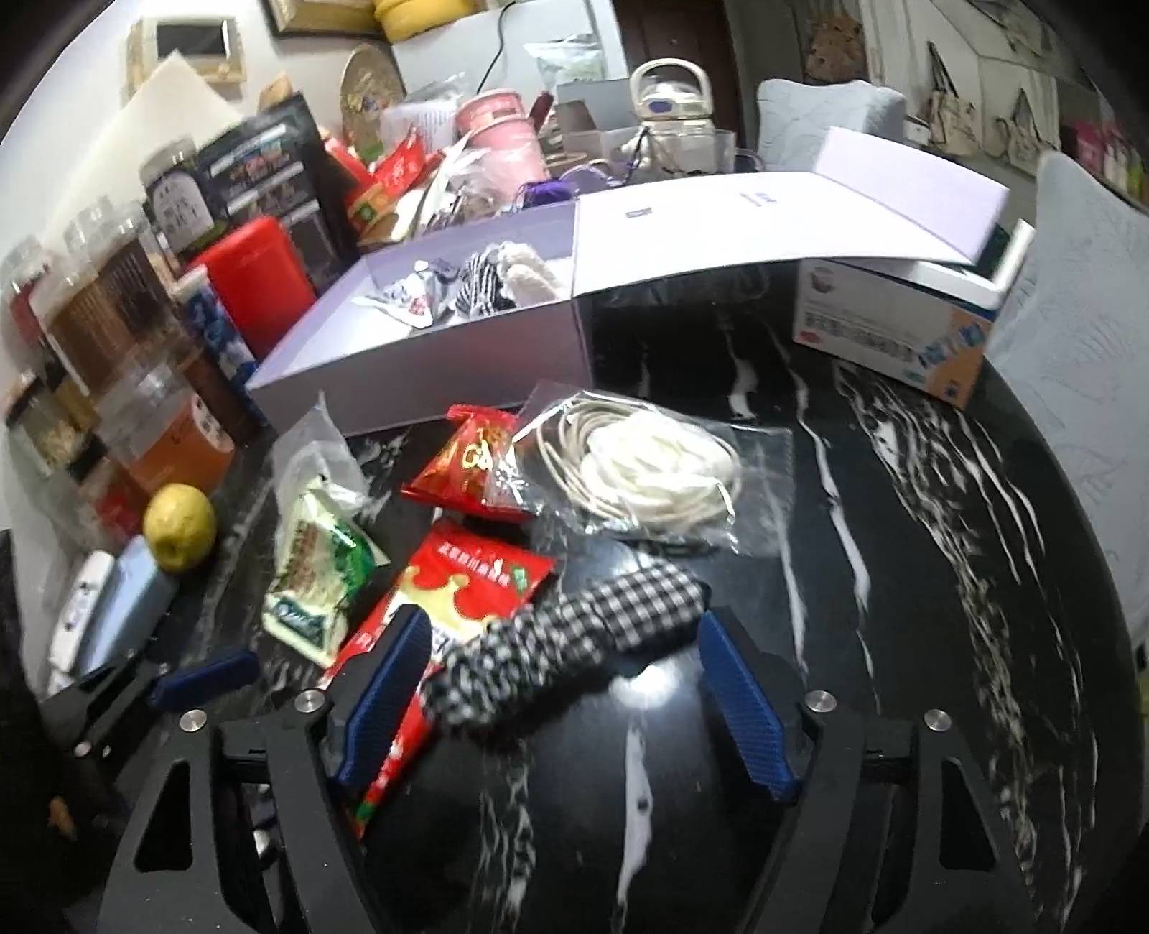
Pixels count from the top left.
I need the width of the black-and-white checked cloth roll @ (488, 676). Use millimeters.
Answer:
About 23 mm.
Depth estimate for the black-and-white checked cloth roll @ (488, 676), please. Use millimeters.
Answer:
It's 118 mm away.
